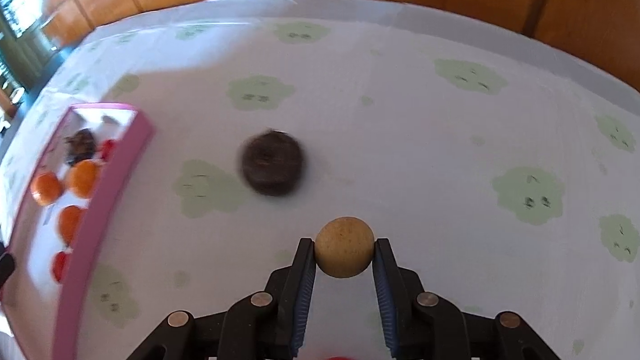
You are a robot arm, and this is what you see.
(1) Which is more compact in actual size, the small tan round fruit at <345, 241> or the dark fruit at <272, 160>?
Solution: the small tan round fruit
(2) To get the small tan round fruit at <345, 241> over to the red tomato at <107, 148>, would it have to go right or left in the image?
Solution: left
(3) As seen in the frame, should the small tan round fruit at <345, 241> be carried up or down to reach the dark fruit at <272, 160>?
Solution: up
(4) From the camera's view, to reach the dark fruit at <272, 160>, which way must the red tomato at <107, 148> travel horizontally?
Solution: right
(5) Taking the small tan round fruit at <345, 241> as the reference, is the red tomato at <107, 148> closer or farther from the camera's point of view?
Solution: farther
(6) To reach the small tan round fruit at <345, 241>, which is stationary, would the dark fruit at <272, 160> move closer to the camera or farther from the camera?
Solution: closer
